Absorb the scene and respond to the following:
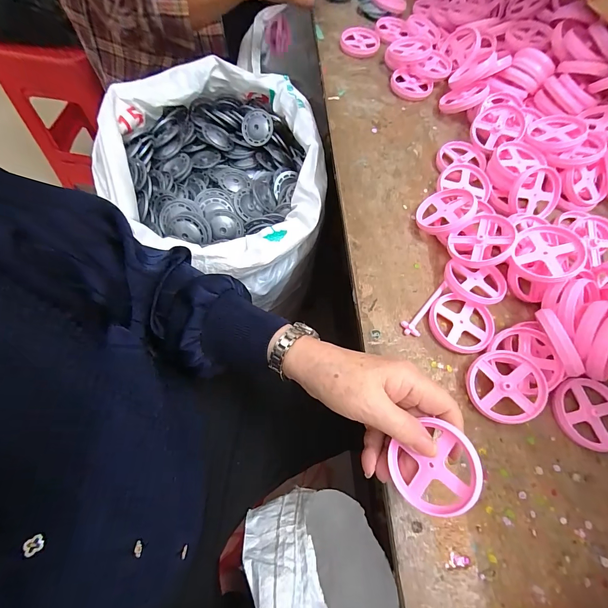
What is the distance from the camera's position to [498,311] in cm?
34.9

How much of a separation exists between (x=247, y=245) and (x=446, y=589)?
38.8 centimetres

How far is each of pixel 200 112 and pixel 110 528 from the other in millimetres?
622

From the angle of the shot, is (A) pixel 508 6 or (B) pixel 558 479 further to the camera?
(A) pixel 508 6

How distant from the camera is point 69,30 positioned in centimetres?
85.6

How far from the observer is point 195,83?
1.754 ft

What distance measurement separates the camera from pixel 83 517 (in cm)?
22.6

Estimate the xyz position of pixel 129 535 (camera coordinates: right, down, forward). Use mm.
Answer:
(-138, 184, 252)

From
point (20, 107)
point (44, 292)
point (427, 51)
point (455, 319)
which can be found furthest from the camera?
point (20, 107)

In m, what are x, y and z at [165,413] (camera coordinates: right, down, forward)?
(-0.128, 0.101, 0.293)

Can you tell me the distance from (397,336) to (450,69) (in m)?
0.46

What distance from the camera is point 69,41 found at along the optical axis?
877 mm

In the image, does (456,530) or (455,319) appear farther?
(455,319)

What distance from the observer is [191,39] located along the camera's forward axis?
52.2 cm

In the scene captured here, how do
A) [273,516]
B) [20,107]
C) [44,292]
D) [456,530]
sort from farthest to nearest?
[20,107] > [273,516] > [456,530] > [44,292]

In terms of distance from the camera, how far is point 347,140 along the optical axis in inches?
17.21

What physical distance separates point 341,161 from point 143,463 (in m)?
0.40

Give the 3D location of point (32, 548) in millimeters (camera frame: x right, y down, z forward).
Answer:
(-173, 155, 202)

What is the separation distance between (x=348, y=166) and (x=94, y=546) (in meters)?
0.45

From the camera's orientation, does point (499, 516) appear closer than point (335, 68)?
Yes

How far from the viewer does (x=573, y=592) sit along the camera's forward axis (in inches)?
9.80

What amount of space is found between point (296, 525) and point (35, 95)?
125.2cm

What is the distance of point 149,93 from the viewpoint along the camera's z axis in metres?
0.51
